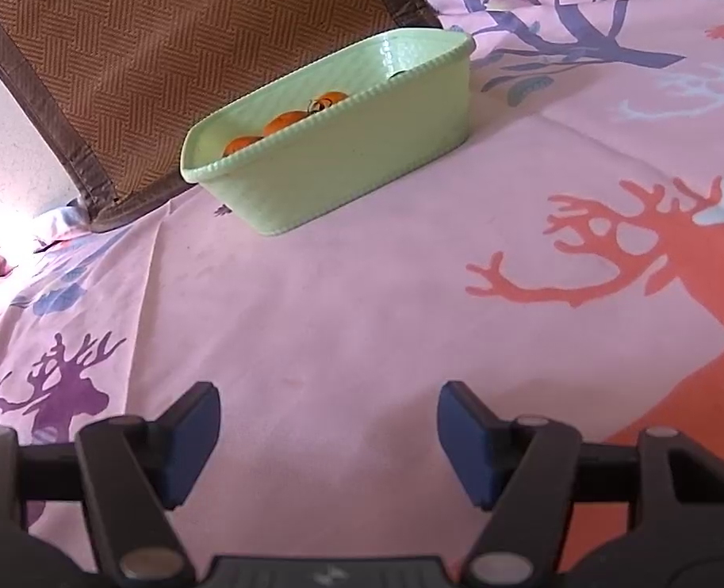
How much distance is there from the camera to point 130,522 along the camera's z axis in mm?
62

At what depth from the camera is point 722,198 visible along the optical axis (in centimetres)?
19.2

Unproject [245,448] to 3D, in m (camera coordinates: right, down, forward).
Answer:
(-0.039, 0.053, 0.195)

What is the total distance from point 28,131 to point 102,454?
1.867 feet

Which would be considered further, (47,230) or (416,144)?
(47,230)

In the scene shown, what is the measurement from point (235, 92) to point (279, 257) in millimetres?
312

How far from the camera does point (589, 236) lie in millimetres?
210

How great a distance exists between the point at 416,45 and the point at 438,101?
113 millimetres

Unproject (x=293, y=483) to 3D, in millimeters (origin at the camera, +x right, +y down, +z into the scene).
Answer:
(-21, 59, 177)

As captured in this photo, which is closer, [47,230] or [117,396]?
[117,396]

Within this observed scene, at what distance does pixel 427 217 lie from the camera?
269mm

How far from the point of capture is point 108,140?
53.7 cm

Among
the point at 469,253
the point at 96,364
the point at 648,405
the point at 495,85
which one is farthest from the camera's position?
the point at 495,85

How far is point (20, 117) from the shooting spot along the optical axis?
20.35 inches

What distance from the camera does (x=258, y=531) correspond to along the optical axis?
16.6cm

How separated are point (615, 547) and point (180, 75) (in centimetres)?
55.3

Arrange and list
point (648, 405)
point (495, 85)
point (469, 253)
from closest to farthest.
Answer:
point (648, 405) < point (469, 253) < point (495, 85)

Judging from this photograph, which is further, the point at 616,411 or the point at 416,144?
the point at 416,144

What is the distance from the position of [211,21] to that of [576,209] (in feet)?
1.354

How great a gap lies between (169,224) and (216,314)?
0.540ft

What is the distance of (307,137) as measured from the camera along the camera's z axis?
27.4 centimetres

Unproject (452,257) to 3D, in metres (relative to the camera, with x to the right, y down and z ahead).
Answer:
(0.036, -0.014, 0.235)

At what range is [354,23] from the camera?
1.709 ft
